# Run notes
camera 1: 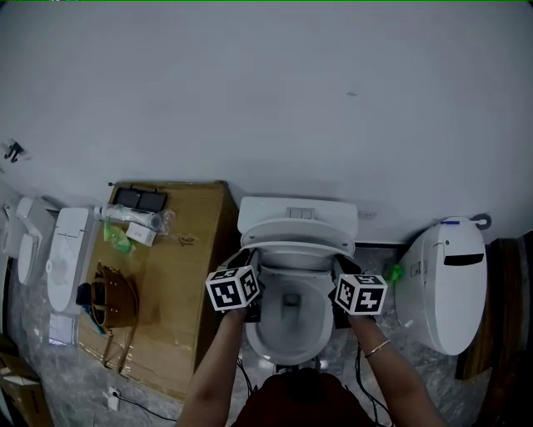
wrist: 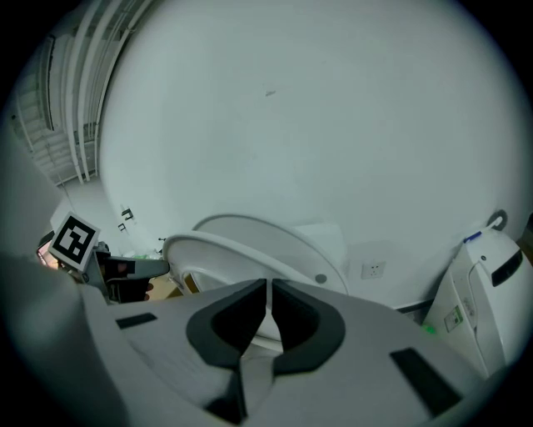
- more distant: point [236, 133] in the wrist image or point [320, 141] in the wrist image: Point [236, 133] in the wrist image.
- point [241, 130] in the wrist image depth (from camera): 0.307 m.
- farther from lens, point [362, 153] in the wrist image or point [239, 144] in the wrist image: Point [239, 144] in the wrist image.
